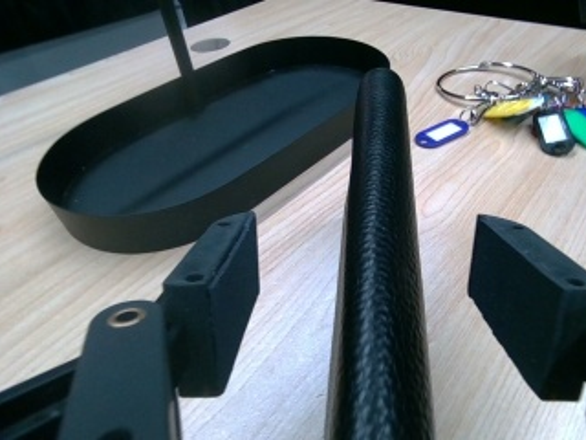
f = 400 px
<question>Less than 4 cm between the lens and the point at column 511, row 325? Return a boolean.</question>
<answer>false</answer>
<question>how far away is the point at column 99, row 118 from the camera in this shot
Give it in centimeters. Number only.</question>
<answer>31.9</answer>
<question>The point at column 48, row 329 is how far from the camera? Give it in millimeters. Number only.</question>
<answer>213</answer>
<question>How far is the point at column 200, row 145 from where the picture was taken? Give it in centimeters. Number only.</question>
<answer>32.8</answer>
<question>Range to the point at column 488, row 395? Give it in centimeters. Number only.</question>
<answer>15.7</answer>
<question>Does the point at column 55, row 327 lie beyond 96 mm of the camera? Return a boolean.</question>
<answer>true</answer>
